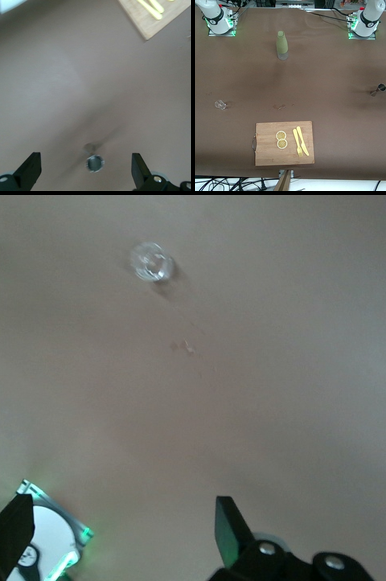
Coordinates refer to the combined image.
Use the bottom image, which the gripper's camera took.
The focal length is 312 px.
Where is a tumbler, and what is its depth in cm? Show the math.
Pixel: (150, 262)
Opposite edges: (130, 262), (174, 262)
Size in pixels = 174 - 130 = 44 px
Real size ≈ 6.8 cm
Distance = focal length × real size / size in pixels = 312 × 6.8 / 44 = 48.2 cm
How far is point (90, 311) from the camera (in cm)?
52.8
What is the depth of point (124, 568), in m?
0.67
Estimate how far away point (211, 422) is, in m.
0.52
